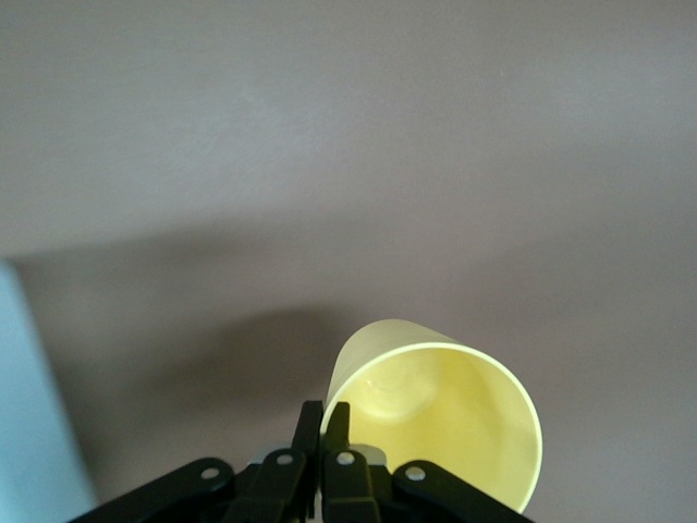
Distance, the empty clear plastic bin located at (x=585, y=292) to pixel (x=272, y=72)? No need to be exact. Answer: I can't answer that: there isn't an empty clear plastic bin in the photo.
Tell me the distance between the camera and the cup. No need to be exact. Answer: About 0.21 m from the camera.
